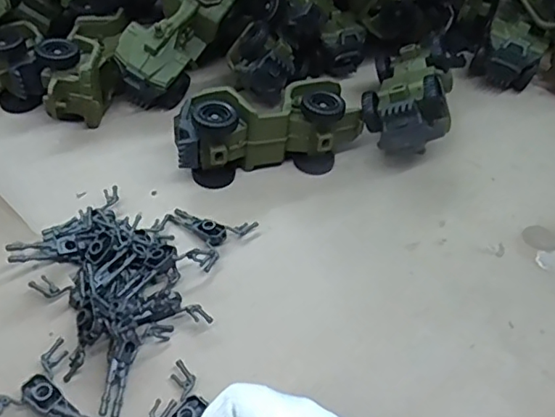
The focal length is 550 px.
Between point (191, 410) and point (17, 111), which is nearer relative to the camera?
point (191, 410)

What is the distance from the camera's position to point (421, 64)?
658 millimetres

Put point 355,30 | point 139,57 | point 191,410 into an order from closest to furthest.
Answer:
point 191,410
point 139,57
point 355,30

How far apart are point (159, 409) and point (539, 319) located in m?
0.322

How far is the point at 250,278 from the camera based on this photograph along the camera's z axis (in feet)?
1.578

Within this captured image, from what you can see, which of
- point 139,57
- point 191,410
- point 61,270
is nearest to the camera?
point 191,410

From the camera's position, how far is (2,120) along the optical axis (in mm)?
602

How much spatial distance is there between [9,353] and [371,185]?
1.244 ft

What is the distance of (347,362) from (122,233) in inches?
8.59

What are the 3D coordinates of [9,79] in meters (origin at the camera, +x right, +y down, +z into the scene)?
(-0.298, -0.143, 0.607)

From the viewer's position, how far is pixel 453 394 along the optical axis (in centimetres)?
41.4

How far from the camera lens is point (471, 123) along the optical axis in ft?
2.181

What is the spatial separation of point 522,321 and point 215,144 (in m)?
0.320

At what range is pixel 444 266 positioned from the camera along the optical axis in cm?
50.7

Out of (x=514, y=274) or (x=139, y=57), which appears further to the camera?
(x=139, y=57)

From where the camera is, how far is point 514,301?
483mm

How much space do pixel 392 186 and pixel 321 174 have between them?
0.077m

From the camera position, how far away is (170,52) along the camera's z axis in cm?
62.2

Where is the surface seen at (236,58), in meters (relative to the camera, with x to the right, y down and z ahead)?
(-0.050, -0.180, 0.661)

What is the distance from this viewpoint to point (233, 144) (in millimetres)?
552

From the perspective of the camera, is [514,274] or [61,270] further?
[514,274]

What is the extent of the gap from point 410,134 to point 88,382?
387 mm

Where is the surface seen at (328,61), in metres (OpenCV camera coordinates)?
(0.068, -0.197, 0.738)
